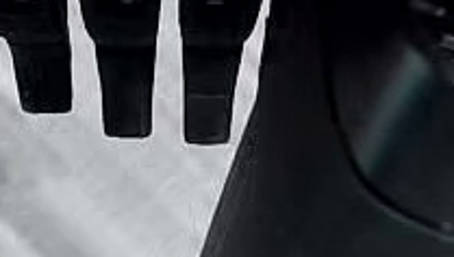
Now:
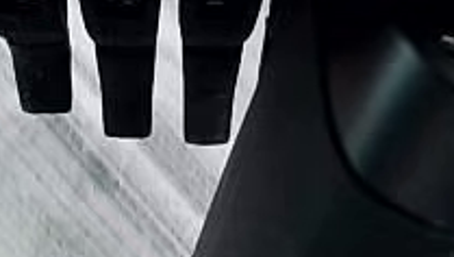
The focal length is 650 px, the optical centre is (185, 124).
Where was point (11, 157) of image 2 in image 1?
out of view
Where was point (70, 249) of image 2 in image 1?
out of view
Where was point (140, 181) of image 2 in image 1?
out of view
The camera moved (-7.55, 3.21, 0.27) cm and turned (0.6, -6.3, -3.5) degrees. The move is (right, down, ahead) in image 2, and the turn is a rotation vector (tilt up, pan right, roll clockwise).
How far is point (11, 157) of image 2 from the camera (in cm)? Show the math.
In image 1: out of view, so can't triangulate
Depth: about 50.2 cm
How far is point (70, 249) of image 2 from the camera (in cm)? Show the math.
In image 1: out of view, so can't triangulate
Depth: about 50.3 cm
